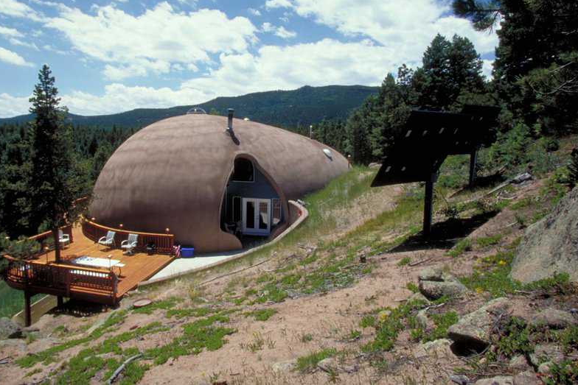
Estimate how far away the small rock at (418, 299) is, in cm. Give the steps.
Opposite edges: (411, 293), (426, 304)
True size ≈ 27.3 cm
Size in pixels = √((426 − 411)² + (304 − 293)²) = 19 px
Focal length ≈ 350 px
Distance = focal length × true size ÷ size in pixels = 350 × 27.3 ÷ 19 = 502.9 cm
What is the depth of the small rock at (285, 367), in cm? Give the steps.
Opposite edges: (272, 368), (296, 363)
True size ≈ 28.3 cm
Size in pixels = √((296 − 272)² + (368 − 363)²) = 25 px
Distance = focal length × true size ÷ size in pixels = 350 × 28.3 ÷ 25 = 396.2 cm
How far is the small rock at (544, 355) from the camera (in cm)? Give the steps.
Opposite edges: (530, 357), (563, 351)
True size ≈ 26.7 cm
Size in pixels = √((563 − 530)² + (357 − 351)²) = 34 px
Distance = focal length × true size ÷ size in pixels = 350 × 26.7 ÷ 34 = 274.9 cm
